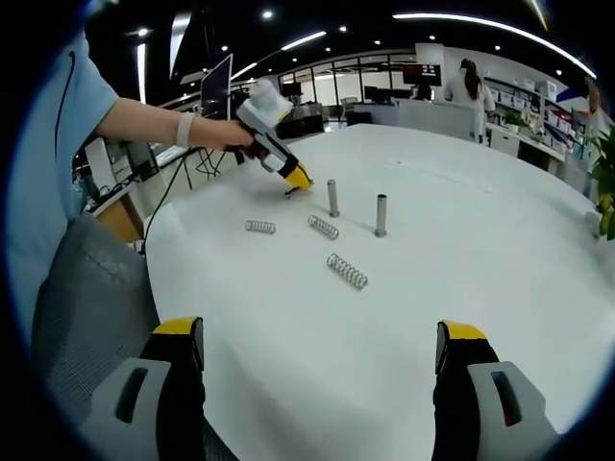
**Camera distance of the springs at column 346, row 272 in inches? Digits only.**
8.5

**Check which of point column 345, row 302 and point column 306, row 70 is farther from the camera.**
point column 306, row 70

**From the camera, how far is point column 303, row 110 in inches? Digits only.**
176.6

